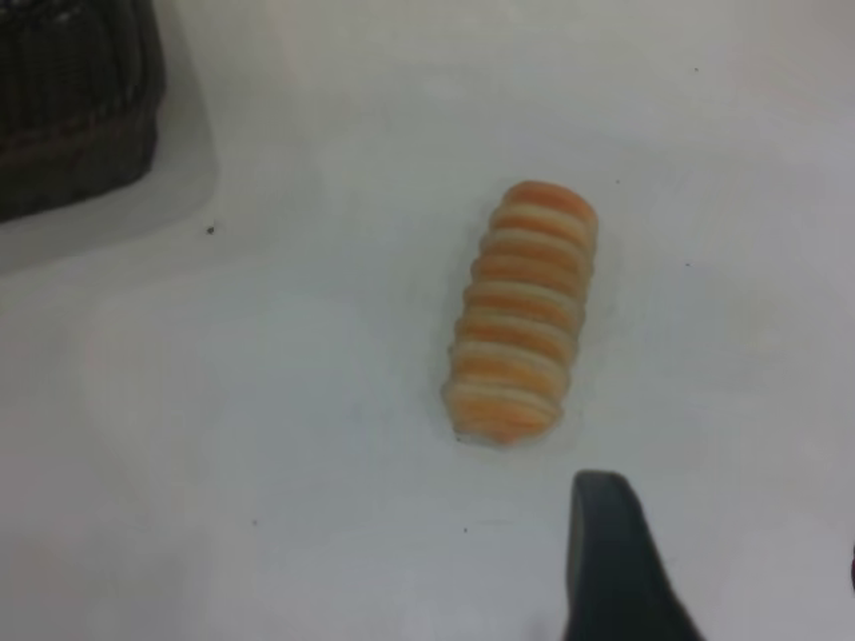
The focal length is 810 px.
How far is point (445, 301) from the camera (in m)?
0.455
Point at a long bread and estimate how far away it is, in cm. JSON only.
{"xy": [520, 314], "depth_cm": 40.7}
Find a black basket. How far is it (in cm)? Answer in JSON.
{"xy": [74, 100], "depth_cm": 45.5}
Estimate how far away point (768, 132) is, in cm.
49.2
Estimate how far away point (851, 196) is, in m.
0.475
